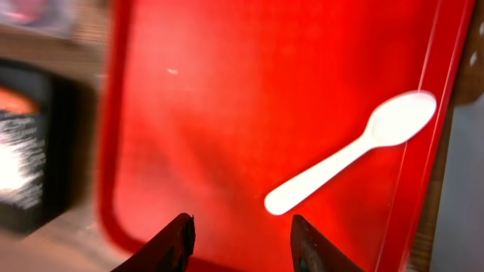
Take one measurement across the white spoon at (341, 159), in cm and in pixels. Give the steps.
True size ≈ 16.7 cm
Edge pixels: (268, 212), (433, 94)
Size in the image = √((433 - 268)² + (212 - 94)²) = 203 px
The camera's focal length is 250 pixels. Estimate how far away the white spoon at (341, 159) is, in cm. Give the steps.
Depth = focal length × true size / size in the image = 250 × 16.7 / 203 = 20.6 cm
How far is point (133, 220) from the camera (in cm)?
26.9
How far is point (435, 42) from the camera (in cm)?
19.2
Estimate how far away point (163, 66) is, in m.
0.249
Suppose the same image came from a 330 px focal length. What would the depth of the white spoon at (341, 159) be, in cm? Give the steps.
Depth = focal length × true size / size in the image = 330 × 16.7 / 203 = 27.1 cm
